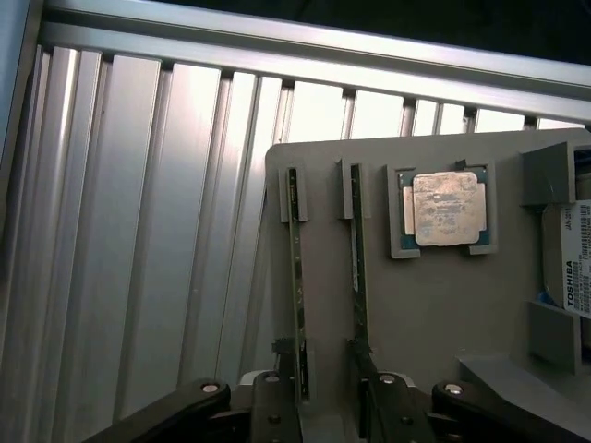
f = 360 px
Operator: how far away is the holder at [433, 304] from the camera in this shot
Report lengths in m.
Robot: around 0.229 m
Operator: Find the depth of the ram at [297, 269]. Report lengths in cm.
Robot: around 22.0 cm
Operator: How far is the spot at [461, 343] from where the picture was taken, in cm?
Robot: around 22.9 cm
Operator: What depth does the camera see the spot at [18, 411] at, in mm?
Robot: around 240 mm
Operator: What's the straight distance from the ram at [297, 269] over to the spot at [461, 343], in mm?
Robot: around 115 mm
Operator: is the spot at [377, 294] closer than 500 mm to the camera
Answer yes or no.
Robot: yes
